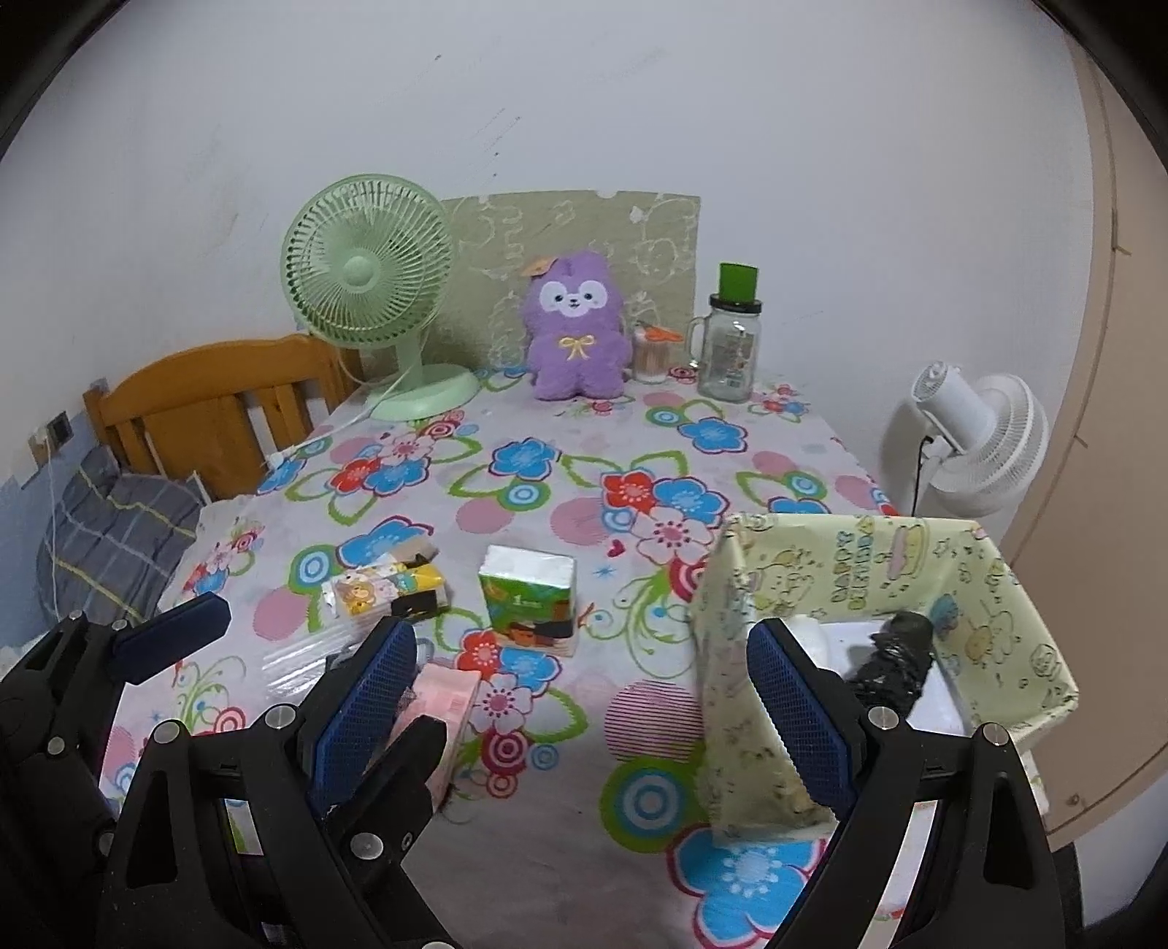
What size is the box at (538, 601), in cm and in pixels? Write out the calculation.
Physical size: about 5.2 cm
Edges: (483, 593), (573, 607)
Size in pixels = sqrt((573 - 483)^2 + (607 - 593)^2) = 91 px
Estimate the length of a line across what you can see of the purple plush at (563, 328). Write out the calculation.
Physical size: about 12.6 cm
Edges: (528, 332), (620, 322)
Size in pixels = sqrt((620 - 528)^2 + (332 - 322)^2) = 93 px
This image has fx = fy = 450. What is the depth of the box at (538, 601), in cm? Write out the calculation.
Distance from the camera = focal length * physical size / size in pixels = 450 * 5.2 / 91 = 25.7 cm
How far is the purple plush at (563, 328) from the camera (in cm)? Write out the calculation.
Distance from the camera = focal length * physical size / size in pixels = 450 * 12.6 / 93 = 61.0 cm
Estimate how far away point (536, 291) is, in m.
0.584
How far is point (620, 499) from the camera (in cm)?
41.5
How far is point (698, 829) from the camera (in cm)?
18.2
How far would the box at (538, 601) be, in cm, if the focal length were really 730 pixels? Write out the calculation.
Distance from the camera = focal length * physical size / size in pixels = 730 * 5.2 / 91 = 41.7 cm
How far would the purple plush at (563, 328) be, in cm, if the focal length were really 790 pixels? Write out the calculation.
Distance from the camera = focal length * physical size / size in pixels = 790 * 12.6 / 93 = 107.0 cm
